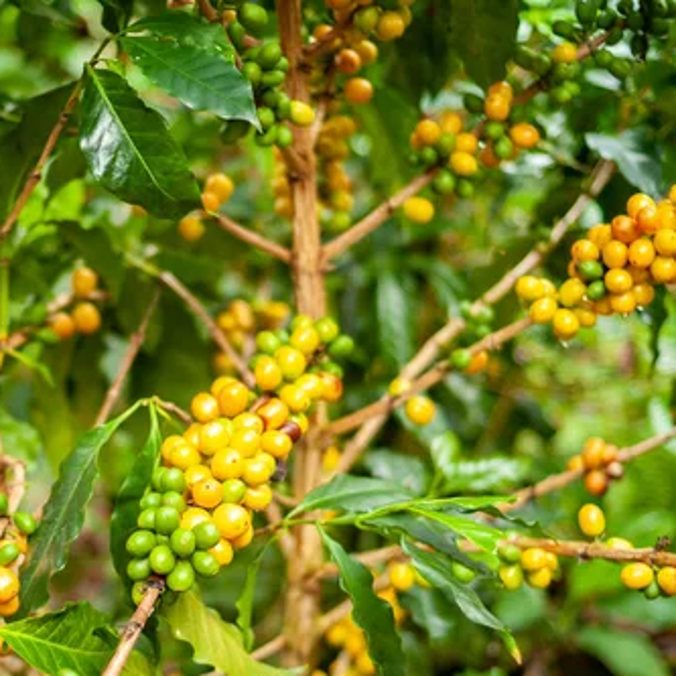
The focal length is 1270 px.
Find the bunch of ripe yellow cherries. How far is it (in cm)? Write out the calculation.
Pixel: (232, 457)
Edges: (137, 599), (327, 319)
Apparent size = √((327 - 137)² + (599 - 319)²) = 338 px
Physical size ≈ 16.3 cm
Distance = focal length · physical size / apparent size = 1270 · 16.3 / 338 = 61.2 cm
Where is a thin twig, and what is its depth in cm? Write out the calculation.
Pixel: (486, 299)
Edges: (340, 469), (612, 165)
Apparent size = √((612 - 340)² + (469 - 165)²) = 408 px
Physical size ≈ 25.4 cm
Distance = focal length · physical size / apparent size = 1270 · 25.4 / 408 = 79.1 cm
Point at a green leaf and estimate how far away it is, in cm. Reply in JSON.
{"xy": [384, 648], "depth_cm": 63.1}
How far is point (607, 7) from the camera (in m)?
0.709
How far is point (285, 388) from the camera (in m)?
0.681
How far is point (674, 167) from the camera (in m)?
0.750
